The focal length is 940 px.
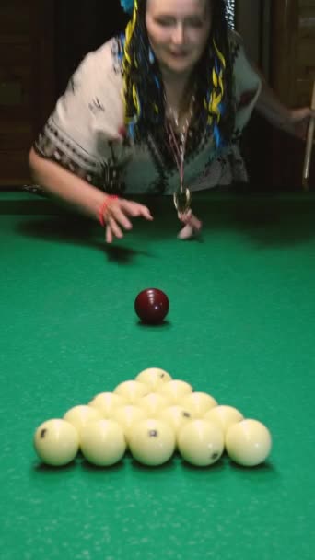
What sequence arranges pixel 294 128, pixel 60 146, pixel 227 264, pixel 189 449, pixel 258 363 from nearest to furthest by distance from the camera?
pixel 189 449 < pixel 258 363 < pixel 227 264 < pixel 60 146 < pixel 294 128

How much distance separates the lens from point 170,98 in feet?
8.38

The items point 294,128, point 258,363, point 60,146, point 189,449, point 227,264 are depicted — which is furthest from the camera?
point 294,128

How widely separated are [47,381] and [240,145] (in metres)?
3.43

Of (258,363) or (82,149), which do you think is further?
(82,149)

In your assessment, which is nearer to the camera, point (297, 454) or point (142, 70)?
point (297, 454)

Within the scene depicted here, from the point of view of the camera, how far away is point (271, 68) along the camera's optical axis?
4473mm

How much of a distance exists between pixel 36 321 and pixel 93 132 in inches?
34.4

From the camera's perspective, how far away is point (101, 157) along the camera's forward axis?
8.16ft

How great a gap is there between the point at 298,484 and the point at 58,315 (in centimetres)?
82

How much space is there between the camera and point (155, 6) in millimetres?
2285

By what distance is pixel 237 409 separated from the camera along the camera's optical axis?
1.20 metres

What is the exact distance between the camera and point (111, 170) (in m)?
2.55

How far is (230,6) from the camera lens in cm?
432

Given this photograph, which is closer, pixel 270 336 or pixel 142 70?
pixel 270 336

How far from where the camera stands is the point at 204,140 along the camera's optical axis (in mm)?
2645

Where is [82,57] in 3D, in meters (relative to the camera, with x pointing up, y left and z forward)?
(1.18, 0.40, 5.02)

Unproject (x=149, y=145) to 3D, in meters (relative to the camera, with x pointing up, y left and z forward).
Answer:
(0.36, 0.02, 2.56)

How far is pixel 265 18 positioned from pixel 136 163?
2069 mm

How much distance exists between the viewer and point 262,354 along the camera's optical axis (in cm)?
147

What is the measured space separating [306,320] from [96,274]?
539mm

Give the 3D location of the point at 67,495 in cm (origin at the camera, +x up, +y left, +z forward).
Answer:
(-22, 9, 95)

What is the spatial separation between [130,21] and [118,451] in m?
1.65
